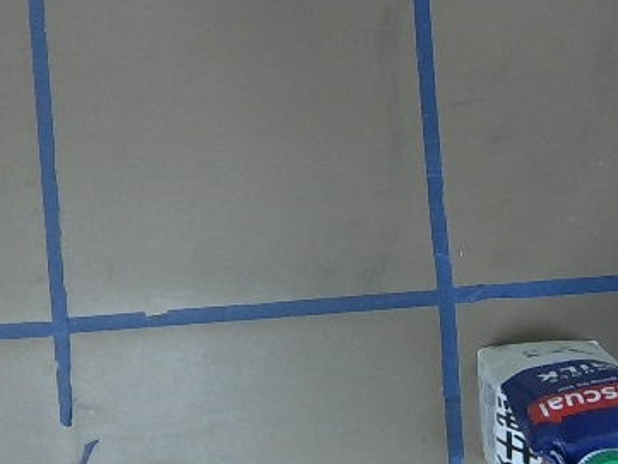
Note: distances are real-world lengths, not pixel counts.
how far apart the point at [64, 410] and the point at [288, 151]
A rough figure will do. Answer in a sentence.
Going straight from the point at [64, 410] to the point at [288, 151] covers 0.22 m.
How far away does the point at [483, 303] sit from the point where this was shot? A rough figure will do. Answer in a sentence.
In this image, the depth of the point at [483, 303] is roughly 0.49 m.
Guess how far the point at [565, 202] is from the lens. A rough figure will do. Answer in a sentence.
The point at [565, 202] has a depth from the camera of 0.48 m.
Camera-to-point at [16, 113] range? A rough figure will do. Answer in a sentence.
The point at [16, 113] appears at a camera distance of 0.53 m.
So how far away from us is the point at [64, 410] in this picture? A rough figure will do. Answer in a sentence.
The point at [64, 410] appears at a camera distance of 0.53 m.
